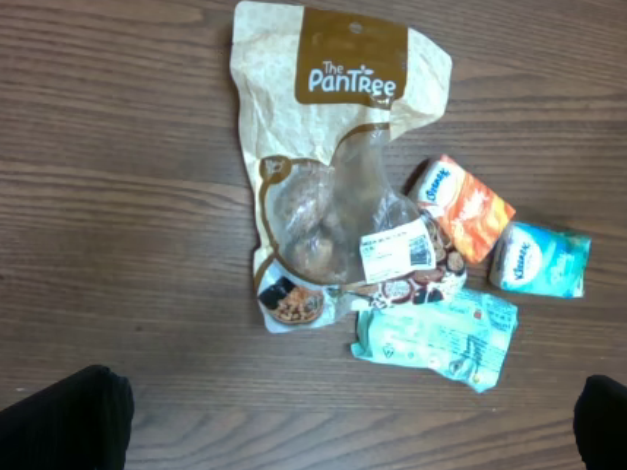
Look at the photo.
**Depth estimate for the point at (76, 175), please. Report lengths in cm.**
32.3 centimeters.

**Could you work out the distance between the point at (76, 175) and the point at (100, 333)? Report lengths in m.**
0.106 meters.

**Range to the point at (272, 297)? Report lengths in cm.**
32.6 centimeters.

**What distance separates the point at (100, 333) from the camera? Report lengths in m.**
0.327 meters.

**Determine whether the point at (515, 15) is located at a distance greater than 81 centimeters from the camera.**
No.

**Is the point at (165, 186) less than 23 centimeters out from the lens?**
No.

